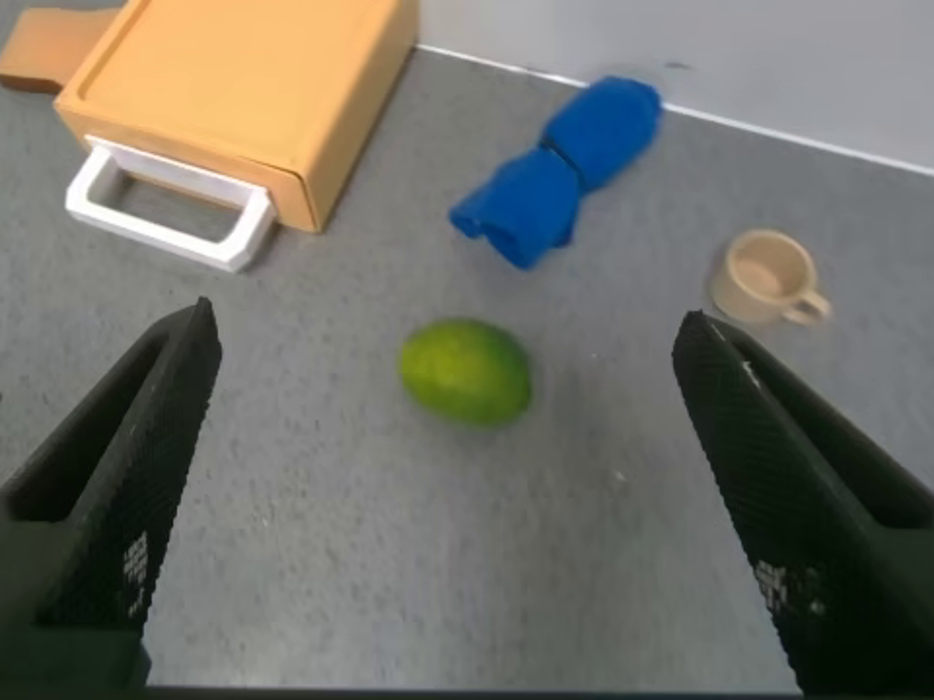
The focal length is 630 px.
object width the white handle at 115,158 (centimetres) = 6.2
